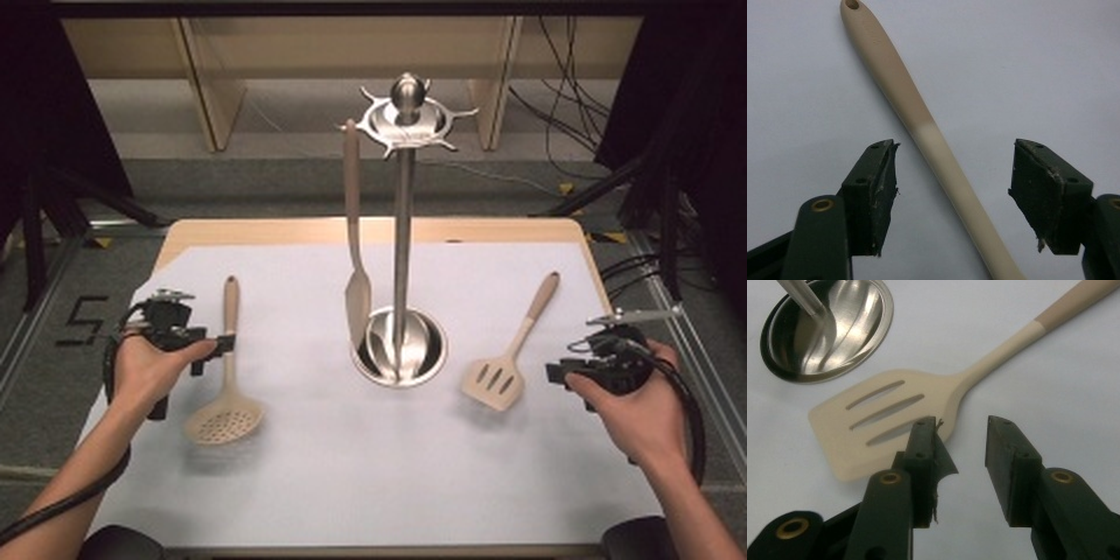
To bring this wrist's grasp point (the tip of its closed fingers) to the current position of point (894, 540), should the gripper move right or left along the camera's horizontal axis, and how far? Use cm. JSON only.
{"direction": "left", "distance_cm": 1.9}

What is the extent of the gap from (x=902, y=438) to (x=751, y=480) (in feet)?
0.48

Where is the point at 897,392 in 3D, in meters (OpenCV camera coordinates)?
(-0.027, -0.021, 0.194)

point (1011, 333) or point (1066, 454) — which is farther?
point (1011, 333)

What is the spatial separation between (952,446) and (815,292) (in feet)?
0.75

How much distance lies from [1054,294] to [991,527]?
0.693 ft

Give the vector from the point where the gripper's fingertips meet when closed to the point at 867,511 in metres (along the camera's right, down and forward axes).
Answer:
(-0.026, 0.014, -0.054)

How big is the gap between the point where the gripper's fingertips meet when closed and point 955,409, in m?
0.08

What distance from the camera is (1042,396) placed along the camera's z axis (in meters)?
0.20

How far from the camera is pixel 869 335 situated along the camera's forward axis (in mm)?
247

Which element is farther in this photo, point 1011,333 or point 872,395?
point 1011,333

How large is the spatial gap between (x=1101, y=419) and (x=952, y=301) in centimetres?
17.0

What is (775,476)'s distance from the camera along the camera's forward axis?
21.7cm

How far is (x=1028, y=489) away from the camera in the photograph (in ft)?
0.23

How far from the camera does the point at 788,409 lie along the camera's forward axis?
0.781 feet

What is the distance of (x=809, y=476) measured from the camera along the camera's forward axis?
21.1cm

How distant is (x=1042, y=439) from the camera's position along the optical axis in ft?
0.61

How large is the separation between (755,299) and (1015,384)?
0.31m

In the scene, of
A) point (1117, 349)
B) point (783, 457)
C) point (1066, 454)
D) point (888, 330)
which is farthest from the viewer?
point (888, 330)

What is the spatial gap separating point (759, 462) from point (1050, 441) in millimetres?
244

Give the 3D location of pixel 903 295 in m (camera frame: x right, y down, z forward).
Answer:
(-0.031, -0.129, 0.263)

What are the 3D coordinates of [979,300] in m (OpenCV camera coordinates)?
(0.045, -0.116, 0.243)

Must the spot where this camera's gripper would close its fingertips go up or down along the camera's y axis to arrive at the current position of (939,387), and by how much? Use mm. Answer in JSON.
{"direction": "up", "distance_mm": 33}

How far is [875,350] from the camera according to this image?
0.797 ft

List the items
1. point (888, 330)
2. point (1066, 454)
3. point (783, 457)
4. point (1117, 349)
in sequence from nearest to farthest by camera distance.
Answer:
1. point (1066, 454)
2. point (1117, 349)
3. point (783, 457)
4. point (888, 330)

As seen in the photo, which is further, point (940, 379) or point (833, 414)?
point (940, 379)

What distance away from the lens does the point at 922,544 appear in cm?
17.7
